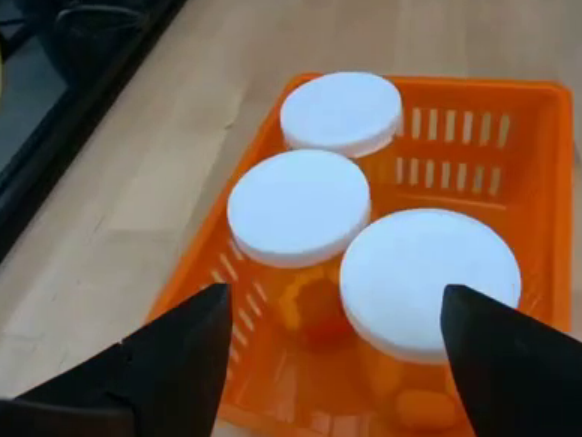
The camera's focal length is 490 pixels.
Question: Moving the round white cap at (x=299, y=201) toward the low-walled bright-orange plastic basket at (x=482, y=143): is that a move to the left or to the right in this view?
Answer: Right

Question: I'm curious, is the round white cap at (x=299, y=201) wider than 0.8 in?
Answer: Yes

